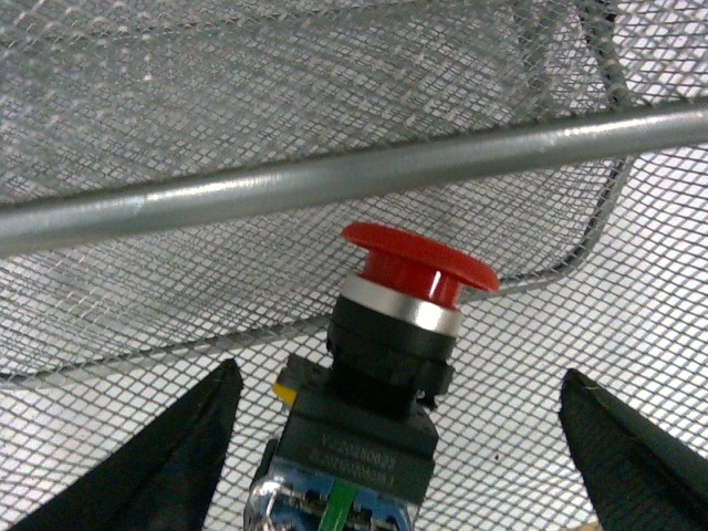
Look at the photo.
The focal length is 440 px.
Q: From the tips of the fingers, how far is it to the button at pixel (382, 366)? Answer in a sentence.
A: The Euclidean distance from the gripper fingertips to the button at pixel (382, 366) is 11mm.
